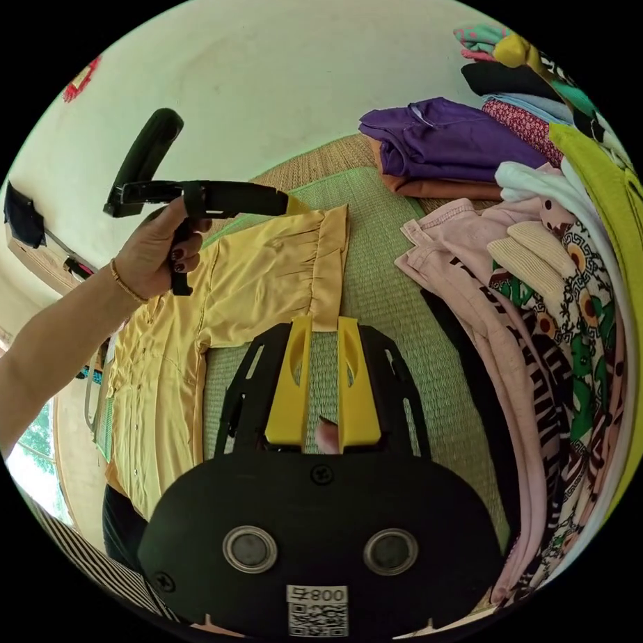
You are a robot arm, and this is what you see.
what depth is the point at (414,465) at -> 4.5 cm
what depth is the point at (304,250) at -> 31.8 cm
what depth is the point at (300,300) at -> 27.6 cm
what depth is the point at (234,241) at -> 43.4 cm
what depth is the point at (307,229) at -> 33.3 cm
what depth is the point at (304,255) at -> 31.3 cm
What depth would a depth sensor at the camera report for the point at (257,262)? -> 35.3 cm
